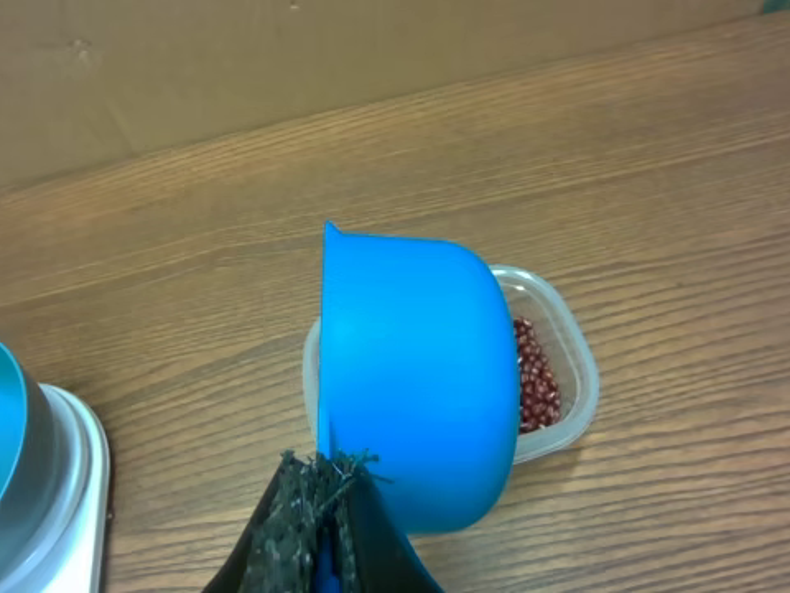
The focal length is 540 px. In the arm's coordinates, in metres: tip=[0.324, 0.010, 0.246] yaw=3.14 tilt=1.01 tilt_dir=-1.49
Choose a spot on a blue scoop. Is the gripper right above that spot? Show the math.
Blue scoop: pixel (417, 330)
Spot straight below the gripper: (393, 591)
Offset right in the picture ≈ 0.016 m
Offset up in the picture ≈ 0.030 m
Picture right, in the arm's axes = (cos(yaw), sin(yaw)) = (cos(3.14), sin(3.14)) = (-1.000, 0.002)
Picture up, in the arm's axes = (-sin(yaw), cos(yaw)) = (-0.002, -1.000)
Move = offset right · picture right + offset up · picture up = 0.016 · (-1.000, 0.002) + 0.030 · (-0.002, -1.000) = (-0.016, -0.030) m
Goal = tip + move = (0.324, 0.010) + (-0.016, -0.030) = (0.308, -0.020) m
Length of the move = √((-0.016)² + (-0.030)²) = 0.034 m
Lined up (within 0.02 m)? 0.034 ≥ 0.02, so no
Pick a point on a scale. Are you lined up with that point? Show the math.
Scale: pixel (55, 567)
Spot straight below the gripper: (393, 591)
Offset right in the picture ≈ -0.200 m
Offset up in the picture ≈ 0.011 m
Picture right, in the arm's axes = (cos(yaw), sin(yaw)) = (cos(3.14), sin(3.14)) = (-1.000, 0.002)
Picture up, in the arm's axes = (-sin(yaw), cos(yaw)) = (-0.002, -1.000)
Move = offset right · picture right + offset up · picture up = -0.200 · (-1.000, 0.002) + 0.011 · (-0.002, -1.000) = (0.200, -0.011) m
Goal = tip + move = (0.324, 0.010) + (0.200, -0.011) = (0.524, -0.001) m
Length of the move = √(0.200² + (-0.011)²) = 0.200 m
Lined up (within 0.02 m)? 0.200 ≥ 0.02, so no
